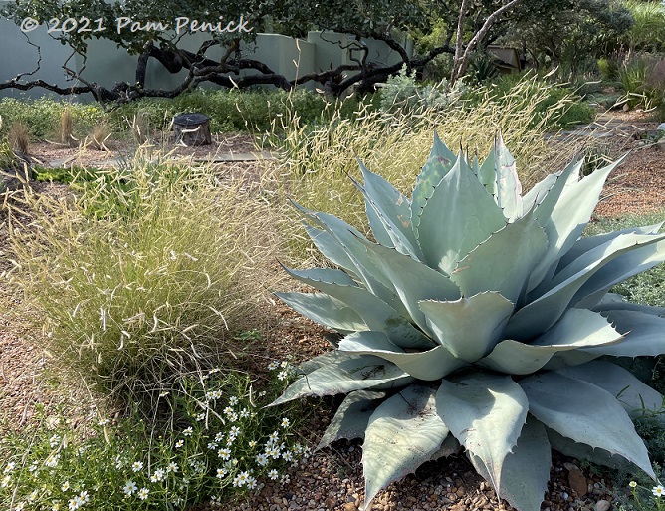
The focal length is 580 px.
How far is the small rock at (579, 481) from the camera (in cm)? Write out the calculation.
Edges: (571, 470), (585, 495)
Physical size ≈ 8.7 cm
Size in pixels = √((585 - 571)² + (495 - 470)²) = 29 px
Distance from the camera = focal length × physical size / size in pixels = 580 × 8.7 / 29 = 174.0 cm
